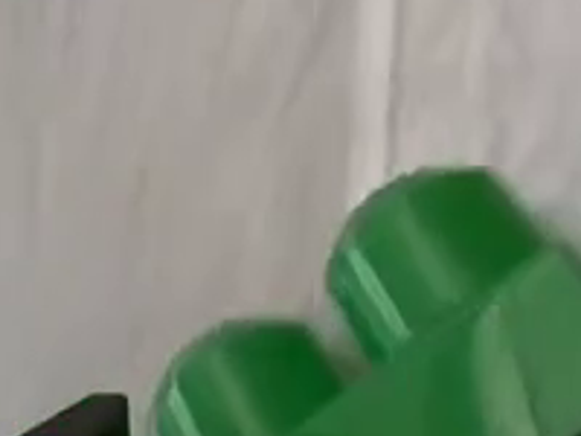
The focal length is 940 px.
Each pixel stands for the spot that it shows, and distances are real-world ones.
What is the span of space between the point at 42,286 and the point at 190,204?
0.112ft

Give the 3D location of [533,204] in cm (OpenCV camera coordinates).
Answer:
(3.5, -0.2, 13.9)

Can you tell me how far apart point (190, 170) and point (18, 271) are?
4.0cm

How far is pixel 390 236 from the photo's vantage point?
0.12 m

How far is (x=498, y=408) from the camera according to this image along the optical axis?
0.330ft

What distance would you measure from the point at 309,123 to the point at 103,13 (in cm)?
4.7

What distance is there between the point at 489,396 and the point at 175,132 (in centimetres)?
8.2

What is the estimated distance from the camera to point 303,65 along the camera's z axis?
0.15m

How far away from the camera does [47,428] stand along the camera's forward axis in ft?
0.30

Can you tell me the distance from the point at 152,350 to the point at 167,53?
5.2 cm

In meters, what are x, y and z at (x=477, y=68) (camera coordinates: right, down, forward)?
(0.028, -0.022, 0.144)

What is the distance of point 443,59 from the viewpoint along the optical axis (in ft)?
0.48

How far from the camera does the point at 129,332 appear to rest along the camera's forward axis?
0.16m

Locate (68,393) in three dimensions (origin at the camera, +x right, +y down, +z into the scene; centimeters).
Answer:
(-4.0, 3.2, 16.7)

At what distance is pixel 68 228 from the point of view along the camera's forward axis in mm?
171

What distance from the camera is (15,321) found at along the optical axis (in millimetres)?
173

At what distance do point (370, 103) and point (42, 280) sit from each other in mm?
69

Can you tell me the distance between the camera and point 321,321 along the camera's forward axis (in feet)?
0.49
